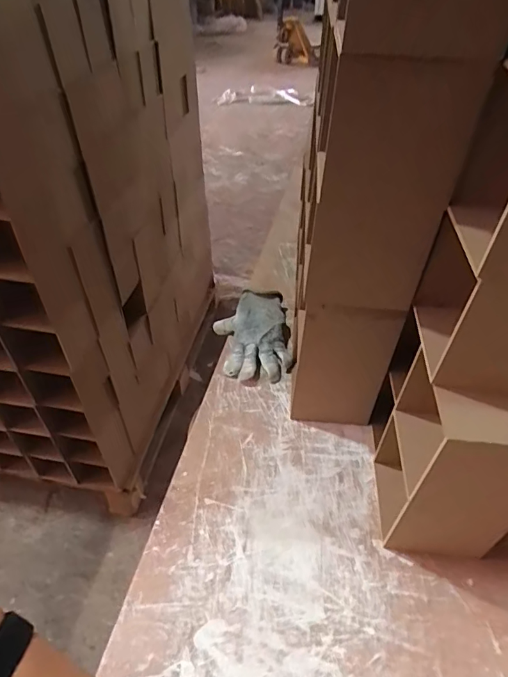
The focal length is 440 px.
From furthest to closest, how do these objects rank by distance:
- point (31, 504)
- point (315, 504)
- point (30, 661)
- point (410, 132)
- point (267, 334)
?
point (31, 504), point (267, 334), point (315, 504), point (410, 132), point (30, 661)

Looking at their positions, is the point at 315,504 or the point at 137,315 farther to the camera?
the point at 137,315

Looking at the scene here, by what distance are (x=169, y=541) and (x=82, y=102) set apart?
768mm

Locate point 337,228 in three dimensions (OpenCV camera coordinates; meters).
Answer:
(0.077, -0.101, 0.402)

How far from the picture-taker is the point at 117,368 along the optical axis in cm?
107.9

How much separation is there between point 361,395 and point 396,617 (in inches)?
9.61

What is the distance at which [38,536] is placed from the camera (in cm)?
121.3

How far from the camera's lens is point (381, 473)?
1.819 feet

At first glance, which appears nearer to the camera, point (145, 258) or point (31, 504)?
point (145, 258)

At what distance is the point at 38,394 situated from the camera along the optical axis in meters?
0.911

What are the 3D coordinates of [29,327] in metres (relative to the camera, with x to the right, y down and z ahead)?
(-0.402, -0.019, 0.785)

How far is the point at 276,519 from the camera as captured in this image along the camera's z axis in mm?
516

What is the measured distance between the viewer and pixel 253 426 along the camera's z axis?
60.7cm

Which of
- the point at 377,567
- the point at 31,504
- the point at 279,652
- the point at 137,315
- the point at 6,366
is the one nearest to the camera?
the point at 279,652

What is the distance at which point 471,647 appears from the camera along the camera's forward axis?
427 mm

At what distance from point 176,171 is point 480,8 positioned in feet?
4.115

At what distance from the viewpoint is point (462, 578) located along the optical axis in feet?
1.545

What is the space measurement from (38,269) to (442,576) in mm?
689

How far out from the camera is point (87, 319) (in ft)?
2.663

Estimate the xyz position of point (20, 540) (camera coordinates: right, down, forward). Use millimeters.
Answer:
(-642, 554, 1206)

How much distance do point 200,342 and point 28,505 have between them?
761mm

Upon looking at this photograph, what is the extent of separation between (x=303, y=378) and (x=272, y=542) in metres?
0.197

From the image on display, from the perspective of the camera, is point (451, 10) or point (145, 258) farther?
point (145, 258)
